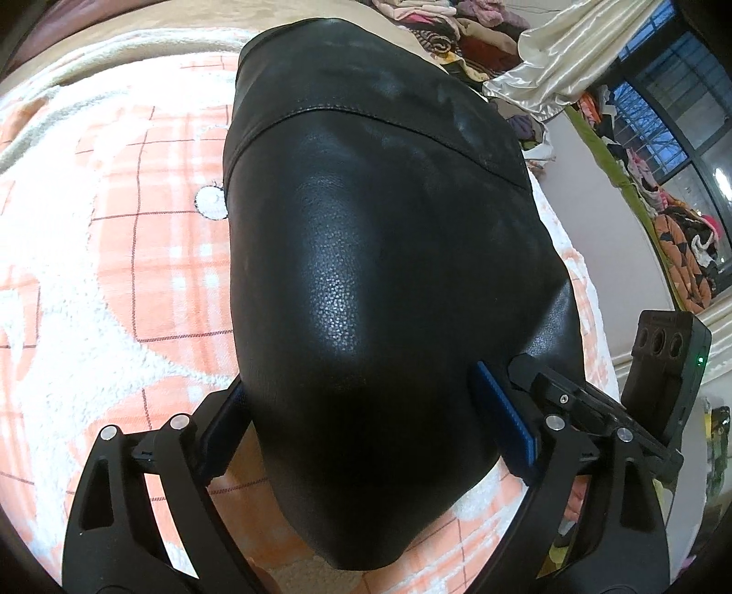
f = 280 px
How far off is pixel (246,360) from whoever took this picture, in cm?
About 8.9 cm
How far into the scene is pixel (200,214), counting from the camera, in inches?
About 6.0 in
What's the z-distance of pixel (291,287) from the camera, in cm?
About 7.9 cm
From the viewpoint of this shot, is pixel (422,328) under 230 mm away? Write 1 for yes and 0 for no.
1
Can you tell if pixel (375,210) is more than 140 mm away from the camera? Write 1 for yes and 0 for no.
0
